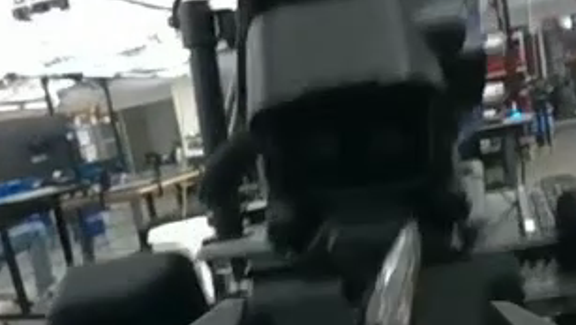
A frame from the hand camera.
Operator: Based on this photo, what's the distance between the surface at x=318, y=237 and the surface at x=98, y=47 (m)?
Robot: Approximately 5.52 m
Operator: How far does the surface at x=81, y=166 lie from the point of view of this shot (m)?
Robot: Approximately 4.70 m
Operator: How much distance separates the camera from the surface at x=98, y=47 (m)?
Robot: Approximately 5.36 m
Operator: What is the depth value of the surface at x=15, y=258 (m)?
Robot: Approximately 4.57 m
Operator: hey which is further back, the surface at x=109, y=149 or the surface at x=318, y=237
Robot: The surface at x=109, y=149
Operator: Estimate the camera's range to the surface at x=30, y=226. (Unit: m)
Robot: Approximately 4.79 m
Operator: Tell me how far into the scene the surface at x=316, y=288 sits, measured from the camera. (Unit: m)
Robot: Approximately 0.16 m
